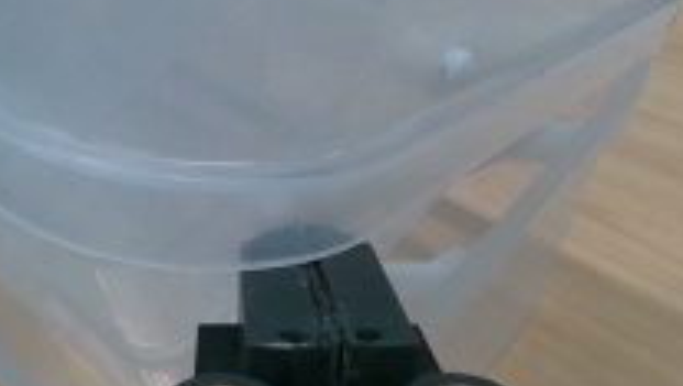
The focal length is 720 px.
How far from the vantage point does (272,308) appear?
9.0 centimetres

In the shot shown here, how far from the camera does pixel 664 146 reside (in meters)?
0.328

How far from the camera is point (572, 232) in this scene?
294 mm

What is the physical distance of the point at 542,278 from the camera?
26.8 cm

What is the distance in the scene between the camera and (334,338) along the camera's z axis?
0.276ft

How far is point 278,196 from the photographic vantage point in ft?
0.345
